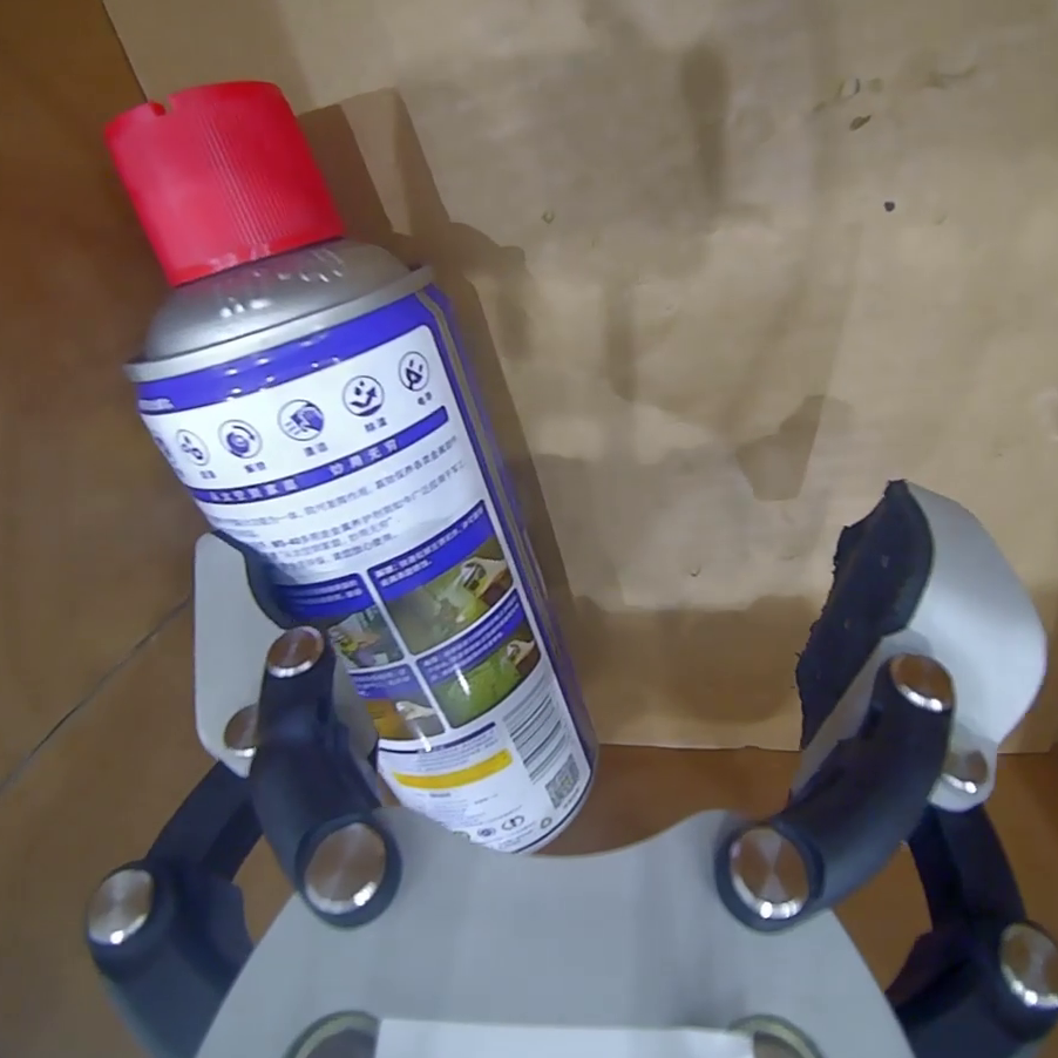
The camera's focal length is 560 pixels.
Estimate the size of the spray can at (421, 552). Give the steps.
Physical span ≈ 17.9 cm
Opposite edges: (128, 111), (583, 794)
Apparent span = √((583 − 128)² + (794 − 111)²) = 821 px
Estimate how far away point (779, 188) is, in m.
0.109
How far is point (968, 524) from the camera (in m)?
0.084
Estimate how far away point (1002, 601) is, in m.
0.076
